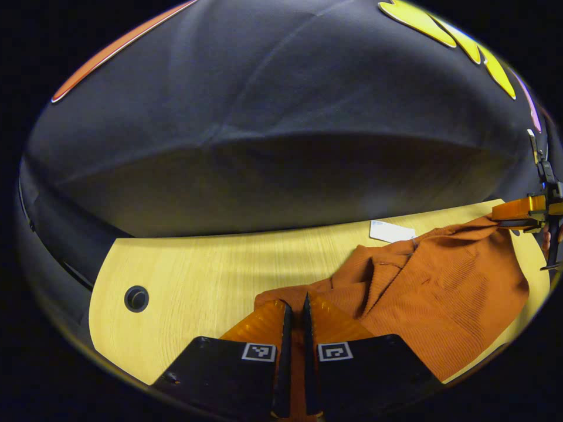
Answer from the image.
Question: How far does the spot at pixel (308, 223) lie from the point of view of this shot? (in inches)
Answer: About 10.4 in.

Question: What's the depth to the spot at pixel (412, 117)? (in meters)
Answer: About 0.122 m.

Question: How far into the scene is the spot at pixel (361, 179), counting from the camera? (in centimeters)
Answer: About 19.2 cm.

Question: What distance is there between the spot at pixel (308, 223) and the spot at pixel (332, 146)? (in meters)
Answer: About 0.140 m.

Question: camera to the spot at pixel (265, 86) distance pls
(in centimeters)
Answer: About 10.8 cm.

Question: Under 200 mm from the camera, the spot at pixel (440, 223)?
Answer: No.

